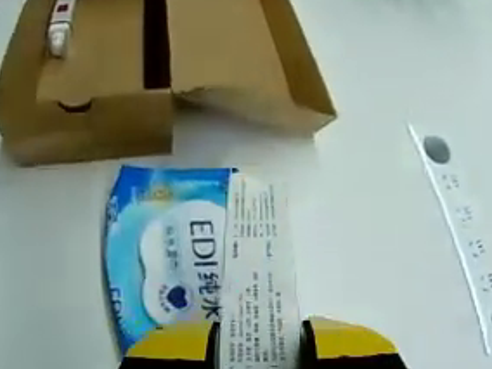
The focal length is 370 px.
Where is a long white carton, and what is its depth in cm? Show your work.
Location: (260, 281)
Opposite edges: (220, 298), (297, 298)
Apparent size = 297 - 220 = 77 px
True size ≈ 2.6 cm
Distance from the camera = focal length · true size / apparent size = 370 · 2.6 / 77 = 12.5 cm
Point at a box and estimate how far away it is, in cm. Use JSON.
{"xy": [148, 40], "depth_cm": 40.8}
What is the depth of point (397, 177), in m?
0.374
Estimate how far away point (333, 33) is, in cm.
48.4
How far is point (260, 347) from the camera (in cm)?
10.6
